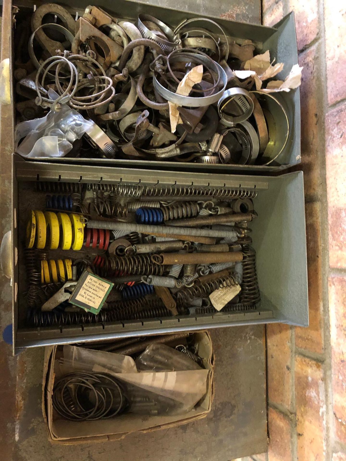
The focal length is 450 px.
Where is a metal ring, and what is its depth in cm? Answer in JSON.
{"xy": [191, 99], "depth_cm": 58.2}
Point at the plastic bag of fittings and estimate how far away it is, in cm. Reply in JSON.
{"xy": [143, 381], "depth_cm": 64.4}
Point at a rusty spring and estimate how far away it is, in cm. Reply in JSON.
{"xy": [171, 191], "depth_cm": 65.8}
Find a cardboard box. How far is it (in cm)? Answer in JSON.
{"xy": [125, 420], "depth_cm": 63.6}
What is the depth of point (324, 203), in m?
0.64
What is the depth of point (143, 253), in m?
0.68
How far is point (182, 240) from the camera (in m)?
0.69
